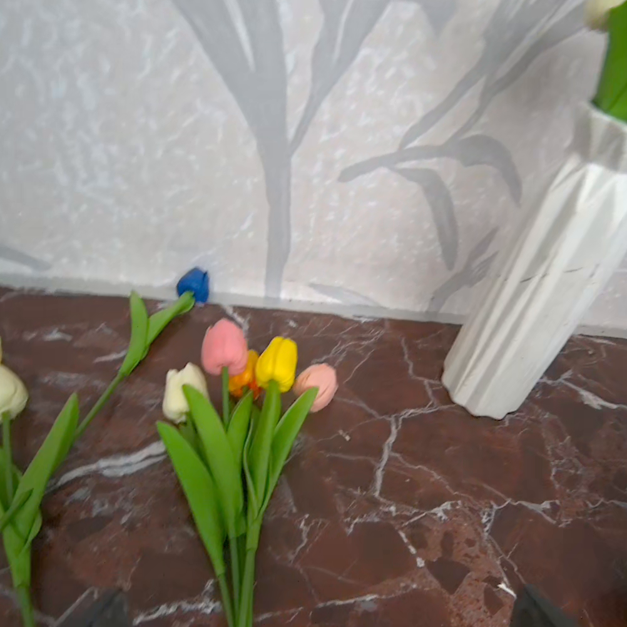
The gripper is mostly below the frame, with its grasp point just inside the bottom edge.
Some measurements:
Quick one: lateral offset from the jaws to the white tulip at (191,375)?

102 millimeters left

what's the side-to-side gap from the fingers to the yellow tulip at (279,359)

30 millimeters left

Please find the distance between the white ribbed vase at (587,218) and the gripper's fingertips.

293 millimeters

